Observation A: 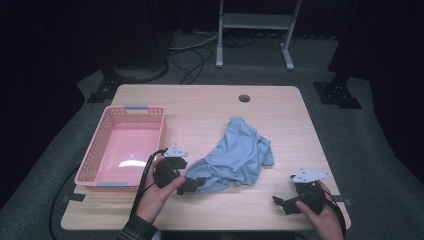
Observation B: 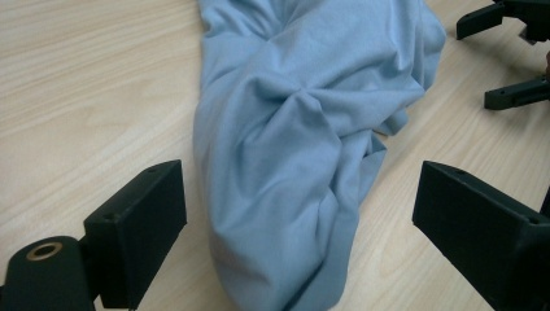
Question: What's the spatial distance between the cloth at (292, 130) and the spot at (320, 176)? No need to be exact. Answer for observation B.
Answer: 0.03 m.

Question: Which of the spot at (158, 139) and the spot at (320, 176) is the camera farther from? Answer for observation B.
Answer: The spot at (158, 139).

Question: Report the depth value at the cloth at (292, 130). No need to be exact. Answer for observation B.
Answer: 0.14 m.

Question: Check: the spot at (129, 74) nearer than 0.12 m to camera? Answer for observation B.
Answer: No.

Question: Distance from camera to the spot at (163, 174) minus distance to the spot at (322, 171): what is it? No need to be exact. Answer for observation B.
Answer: -0.05 m.

